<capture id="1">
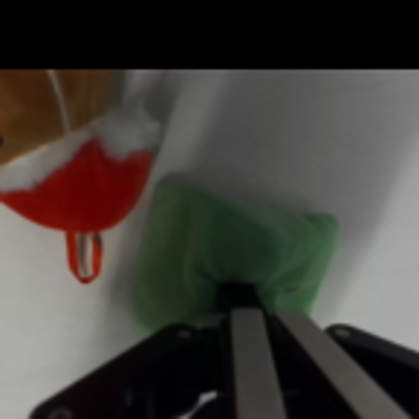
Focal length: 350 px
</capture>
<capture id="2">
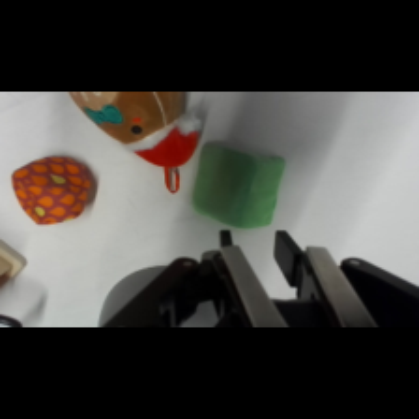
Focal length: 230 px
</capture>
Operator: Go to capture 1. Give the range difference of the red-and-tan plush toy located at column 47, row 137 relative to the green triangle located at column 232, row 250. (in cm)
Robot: -4.0 cm
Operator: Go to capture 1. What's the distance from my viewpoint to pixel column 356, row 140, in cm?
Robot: 19.9 cm
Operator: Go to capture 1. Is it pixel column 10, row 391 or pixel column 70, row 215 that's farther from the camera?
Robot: pixel column 10, row 391
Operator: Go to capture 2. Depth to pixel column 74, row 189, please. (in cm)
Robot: 22.4 cm
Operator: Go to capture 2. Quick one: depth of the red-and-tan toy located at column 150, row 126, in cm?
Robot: 19.0 cm
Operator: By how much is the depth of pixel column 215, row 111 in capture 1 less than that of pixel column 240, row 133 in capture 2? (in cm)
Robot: 7.5 cm
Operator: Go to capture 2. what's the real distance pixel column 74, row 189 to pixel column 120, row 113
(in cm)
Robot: 9.8 cm
